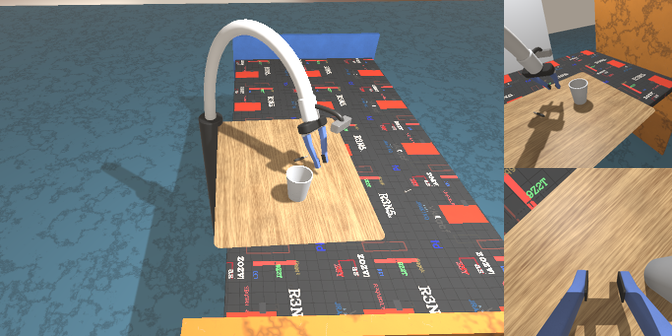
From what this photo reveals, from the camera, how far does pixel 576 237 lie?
0.18 meters

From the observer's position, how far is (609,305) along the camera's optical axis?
0.586 feet

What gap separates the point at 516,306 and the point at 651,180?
27.1 centimetres

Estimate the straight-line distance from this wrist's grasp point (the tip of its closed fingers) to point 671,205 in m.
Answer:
0.17

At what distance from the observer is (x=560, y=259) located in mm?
174

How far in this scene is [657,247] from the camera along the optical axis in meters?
0.19

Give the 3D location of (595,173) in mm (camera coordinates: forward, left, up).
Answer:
(182, -11, 116)

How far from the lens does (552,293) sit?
172 mm

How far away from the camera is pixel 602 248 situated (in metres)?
0.18

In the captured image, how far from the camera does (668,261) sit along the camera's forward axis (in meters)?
0.14

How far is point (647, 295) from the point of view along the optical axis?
0.18 metres

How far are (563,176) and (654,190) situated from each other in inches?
5.55

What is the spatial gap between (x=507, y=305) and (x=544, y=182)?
0.18 metres

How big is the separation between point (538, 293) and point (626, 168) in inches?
8.85

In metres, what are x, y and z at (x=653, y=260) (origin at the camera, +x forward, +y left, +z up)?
(0.181, -0.098, -0.012)

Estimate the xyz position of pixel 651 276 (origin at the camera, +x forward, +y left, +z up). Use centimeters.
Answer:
(16.0, -8.4, -3.3)

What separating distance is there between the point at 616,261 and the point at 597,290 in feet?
0.17

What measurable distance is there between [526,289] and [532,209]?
110 mm

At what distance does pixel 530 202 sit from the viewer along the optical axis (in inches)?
6.81
